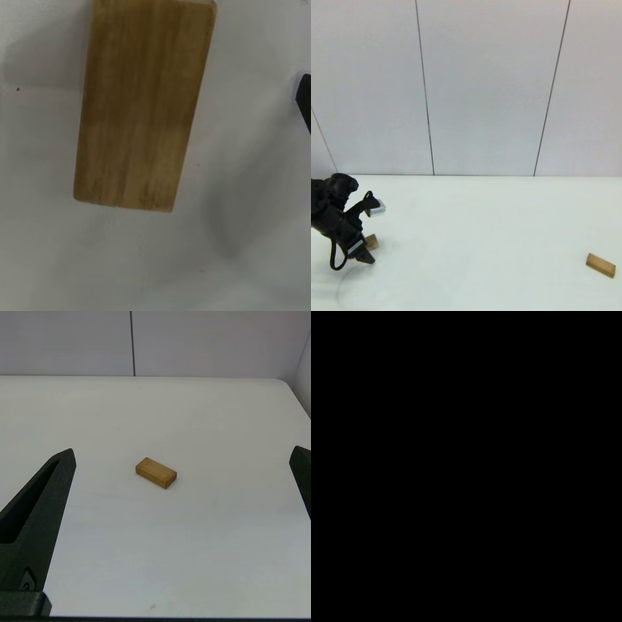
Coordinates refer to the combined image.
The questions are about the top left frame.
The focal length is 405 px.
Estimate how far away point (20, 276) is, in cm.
16.7
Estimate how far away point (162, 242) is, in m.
0.157
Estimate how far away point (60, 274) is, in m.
0.166
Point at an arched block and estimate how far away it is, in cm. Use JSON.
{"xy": [144, 94], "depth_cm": 10.1}
